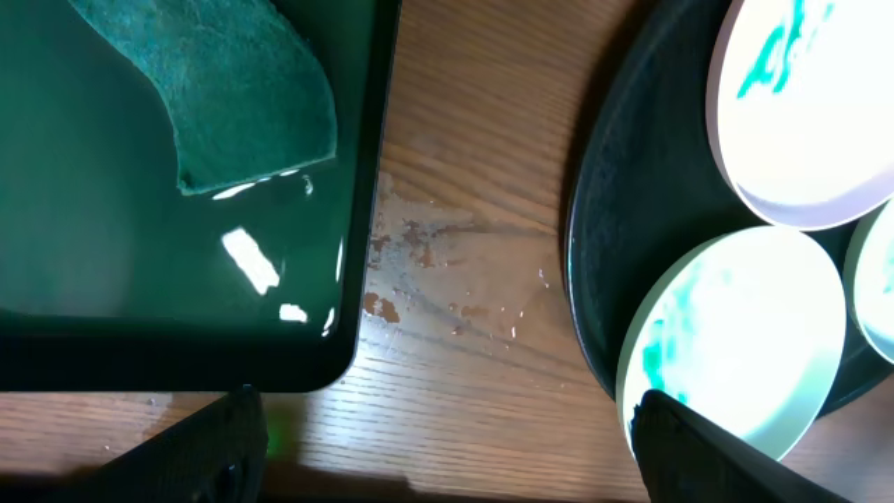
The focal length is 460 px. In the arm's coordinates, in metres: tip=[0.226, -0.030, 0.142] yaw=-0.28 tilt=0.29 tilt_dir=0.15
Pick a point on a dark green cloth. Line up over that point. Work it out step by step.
Dark green cloth: at (239, 84)
Going straight down, the gripper lands at: (377, 235)
Gap right in the image ≈ -0.051 m
Gap up in the image ≈ 0.065 m
Image right, in the arm's axes = (cos(yaw), sin(yaw)) = (cos(-0.28), sin(-0.28)) = (0.961, -0.276)
Image up, in the arm's axes = (-sin(yaw), cos(yaw)) = (0.276, 0.961)
Move = gap right × image right + gap up × image up = -0.051 × (0.961, -0.276) + 0.065 × (0.276, 0.961) = (-0.031, 0.077) m
Target = tip + move = (0.226, -0.030) + (-0.031, 0.077) = (0.195, 0.047) m
Length of the move = √((-0.031)² + 0.077²) = 0.083 m
Lined up before the move (within 0.02 m)? 0.083 ≥ 0.02, so no
